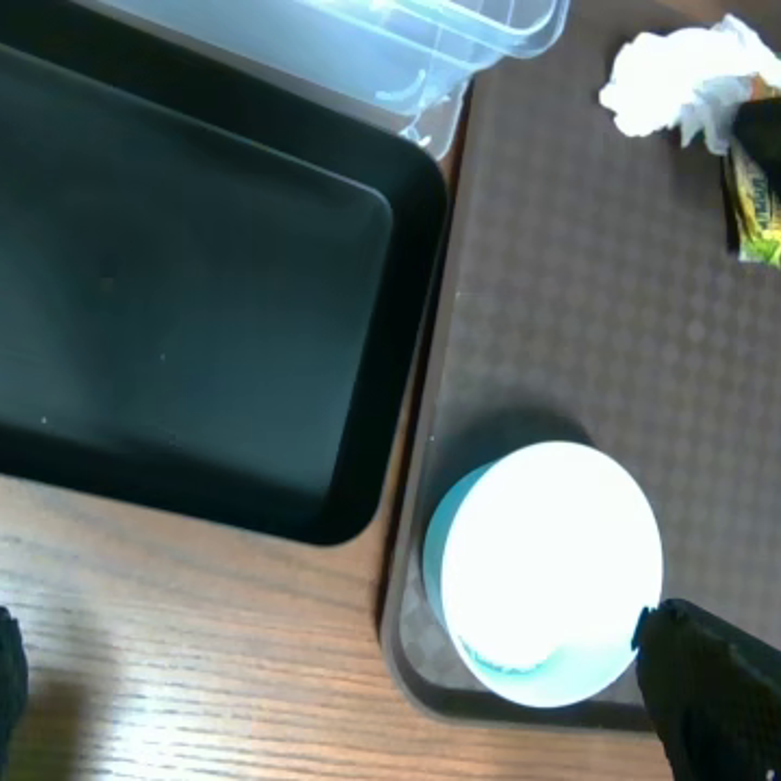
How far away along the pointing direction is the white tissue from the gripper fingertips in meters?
about 0.359 m

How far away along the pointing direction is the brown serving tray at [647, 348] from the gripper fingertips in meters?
about 0.304 m

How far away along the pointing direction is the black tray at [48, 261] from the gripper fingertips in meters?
about 0.227 m

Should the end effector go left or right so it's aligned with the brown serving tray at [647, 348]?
right

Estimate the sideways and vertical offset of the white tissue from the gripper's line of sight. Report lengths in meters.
right: 0.200 m; up: 0.060 m

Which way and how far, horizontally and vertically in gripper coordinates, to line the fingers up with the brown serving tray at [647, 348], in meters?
right: 0.185 m; down: 0.084 m

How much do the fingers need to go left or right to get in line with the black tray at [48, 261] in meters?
left: 0.120 m

